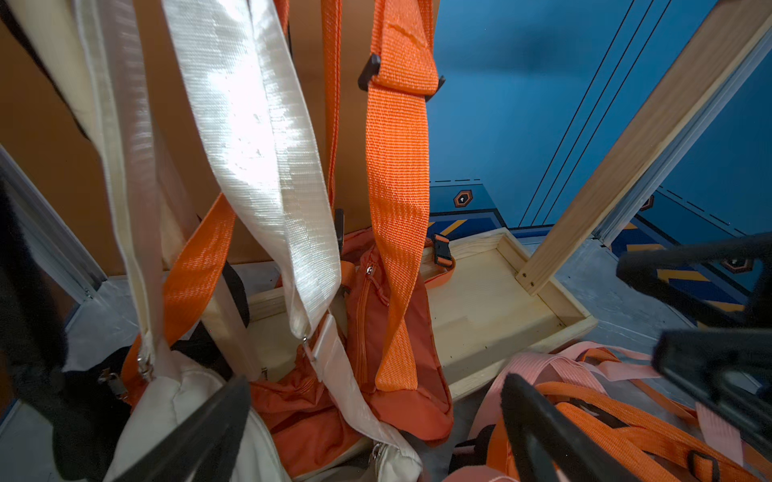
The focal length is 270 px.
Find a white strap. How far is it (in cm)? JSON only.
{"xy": [258, 145], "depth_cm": 12.3}
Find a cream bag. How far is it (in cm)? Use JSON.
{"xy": [183, 400], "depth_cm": 17.3}
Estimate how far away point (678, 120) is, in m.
0.305
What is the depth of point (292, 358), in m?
0.411
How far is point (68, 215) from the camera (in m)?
0.442
